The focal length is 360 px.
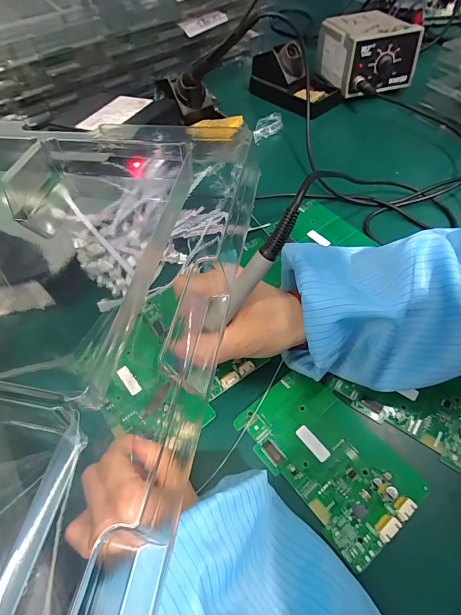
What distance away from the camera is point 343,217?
1.445 ft

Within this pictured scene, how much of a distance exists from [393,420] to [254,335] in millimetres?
148

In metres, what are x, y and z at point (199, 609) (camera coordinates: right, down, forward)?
(-0.015, 0.149, 0.177)

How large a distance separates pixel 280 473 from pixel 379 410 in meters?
0.098

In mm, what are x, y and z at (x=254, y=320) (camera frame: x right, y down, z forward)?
(16, 9, 244)

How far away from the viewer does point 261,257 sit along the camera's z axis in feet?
0.707

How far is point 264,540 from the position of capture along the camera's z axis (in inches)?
9.49

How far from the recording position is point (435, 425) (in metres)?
0.288

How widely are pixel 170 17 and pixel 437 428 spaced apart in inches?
28.28

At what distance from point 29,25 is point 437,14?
0.812m

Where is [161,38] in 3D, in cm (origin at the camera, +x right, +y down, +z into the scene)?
(-12.1, -46.9, 61.3)

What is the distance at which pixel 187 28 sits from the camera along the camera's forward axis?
2.054 ft

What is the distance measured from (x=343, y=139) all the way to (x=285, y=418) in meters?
0.527

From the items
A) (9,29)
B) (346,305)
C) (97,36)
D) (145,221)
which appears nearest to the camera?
(346,305)

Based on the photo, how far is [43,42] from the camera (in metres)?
0.524

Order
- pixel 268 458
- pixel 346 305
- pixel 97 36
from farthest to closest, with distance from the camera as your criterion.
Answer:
pixel 97 36
pixel 268 458
pixel 346 305

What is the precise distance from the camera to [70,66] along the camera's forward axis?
56.2 centimetres

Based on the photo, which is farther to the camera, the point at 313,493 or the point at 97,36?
the point at 97,36

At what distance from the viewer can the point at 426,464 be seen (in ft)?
0.896

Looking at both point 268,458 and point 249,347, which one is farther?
point 268,458

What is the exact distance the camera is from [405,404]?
29.9 centimetres

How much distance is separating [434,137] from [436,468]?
502 mm
